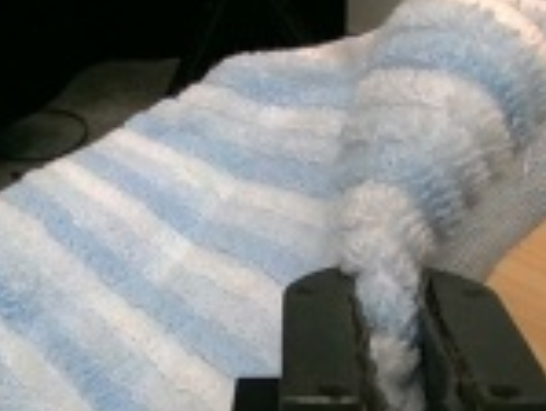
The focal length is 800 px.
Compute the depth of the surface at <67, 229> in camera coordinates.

16.3 cm.

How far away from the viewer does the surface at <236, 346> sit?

12.8 cm.

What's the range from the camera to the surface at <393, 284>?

11.1 cm.

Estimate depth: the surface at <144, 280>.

14.9 cm.

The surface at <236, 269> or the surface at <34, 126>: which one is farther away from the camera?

The surface at <34, 126>.

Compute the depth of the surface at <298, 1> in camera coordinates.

143.2 cm.

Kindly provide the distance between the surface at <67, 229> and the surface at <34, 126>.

144.6 cm.

